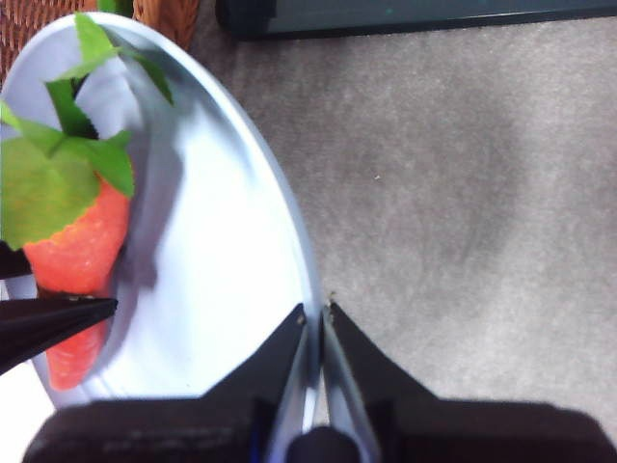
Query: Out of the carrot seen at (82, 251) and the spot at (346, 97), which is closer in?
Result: carrot seen at (82, 251)
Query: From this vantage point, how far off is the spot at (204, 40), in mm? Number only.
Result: 313
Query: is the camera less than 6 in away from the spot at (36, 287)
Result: no
